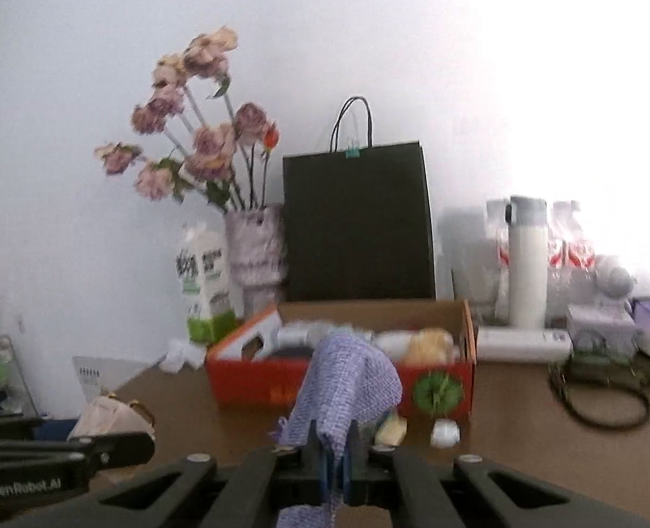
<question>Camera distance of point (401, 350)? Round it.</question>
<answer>51 cm</answer>
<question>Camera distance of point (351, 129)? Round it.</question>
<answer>75 cm</answer>
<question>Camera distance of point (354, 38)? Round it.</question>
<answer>71 cm</answer>
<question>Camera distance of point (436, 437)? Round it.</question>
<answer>37 cm</answer>
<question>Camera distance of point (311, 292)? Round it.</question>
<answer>72 cm</answer>
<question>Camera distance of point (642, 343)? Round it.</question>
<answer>46 cm</answer>
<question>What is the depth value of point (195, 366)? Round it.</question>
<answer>63 cm</answer>
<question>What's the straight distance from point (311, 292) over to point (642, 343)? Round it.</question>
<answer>58 cm</answer>
